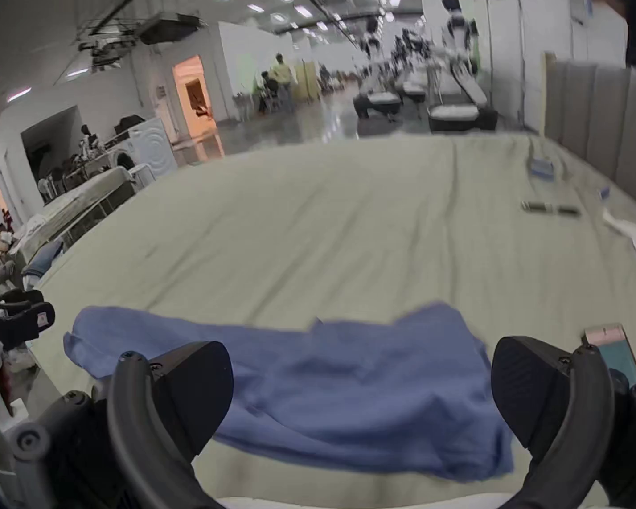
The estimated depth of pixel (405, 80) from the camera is 3.95 m.
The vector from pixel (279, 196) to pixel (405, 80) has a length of 4.94 m.
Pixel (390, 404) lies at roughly 0.21 m from the camera.
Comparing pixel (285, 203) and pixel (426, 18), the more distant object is pixel (426, 18).
